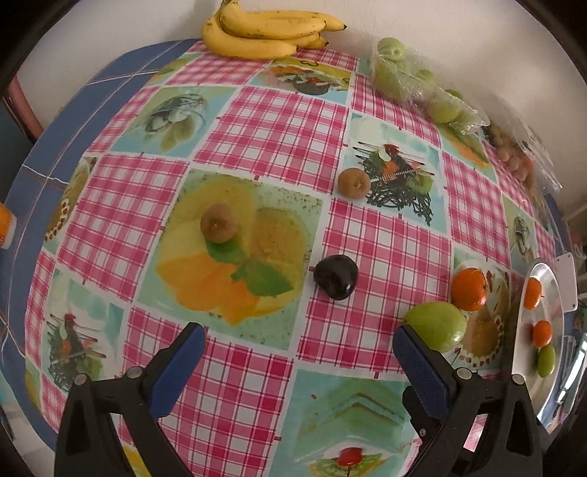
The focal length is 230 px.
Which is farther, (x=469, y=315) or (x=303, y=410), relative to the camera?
(x=469, y=315)

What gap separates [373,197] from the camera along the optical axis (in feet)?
0.581

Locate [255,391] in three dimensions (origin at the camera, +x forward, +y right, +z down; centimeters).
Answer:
(12.6, -2.7, 8.7)

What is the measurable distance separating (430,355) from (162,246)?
0.577ft

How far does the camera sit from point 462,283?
0.147 meters

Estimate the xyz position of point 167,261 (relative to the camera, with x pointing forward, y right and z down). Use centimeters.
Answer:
(14.2, -9.2, 0.3)

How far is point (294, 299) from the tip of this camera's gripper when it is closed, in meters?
0.018

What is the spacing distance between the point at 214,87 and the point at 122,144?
123mm

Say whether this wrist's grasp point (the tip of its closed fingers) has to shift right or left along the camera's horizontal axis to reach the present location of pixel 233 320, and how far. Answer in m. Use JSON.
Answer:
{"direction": "left", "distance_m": 0.041}

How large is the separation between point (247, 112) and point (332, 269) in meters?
0.176

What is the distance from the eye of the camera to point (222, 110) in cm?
18.5

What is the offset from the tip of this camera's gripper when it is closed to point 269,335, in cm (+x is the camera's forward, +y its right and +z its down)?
(0.8, -1.8, 1.5)

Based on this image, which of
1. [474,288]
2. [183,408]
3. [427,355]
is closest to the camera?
[427,355]

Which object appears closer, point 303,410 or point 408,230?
point 303,410

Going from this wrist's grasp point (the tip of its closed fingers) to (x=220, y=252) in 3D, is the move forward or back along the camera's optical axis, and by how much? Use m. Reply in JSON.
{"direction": "forward", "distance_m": 0.018}

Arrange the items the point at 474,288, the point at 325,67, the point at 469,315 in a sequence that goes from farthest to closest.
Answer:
the point at 325,67
the point at 469,315
the point at 474,288

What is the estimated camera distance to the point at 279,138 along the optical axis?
0.182m

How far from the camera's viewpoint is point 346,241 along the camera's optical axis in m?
0.163

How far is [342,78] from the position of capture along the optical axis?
22.8cm

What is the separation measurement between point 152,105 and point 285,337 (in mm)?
289

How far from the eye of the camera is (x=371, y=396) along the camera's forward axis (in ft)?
0.437

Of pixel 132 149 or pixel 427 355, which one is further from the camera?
pixel 132 149

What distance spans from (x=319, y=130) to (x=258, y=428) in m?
0.251

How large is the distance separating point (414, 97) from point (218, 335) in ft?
1.078

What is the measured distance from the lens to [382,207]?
0.175 m

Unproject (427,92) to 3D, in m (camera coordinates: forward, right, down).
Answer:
(0.184, 0.159, -0.202)

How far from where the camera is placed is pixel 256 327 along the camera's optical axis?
0.139 m
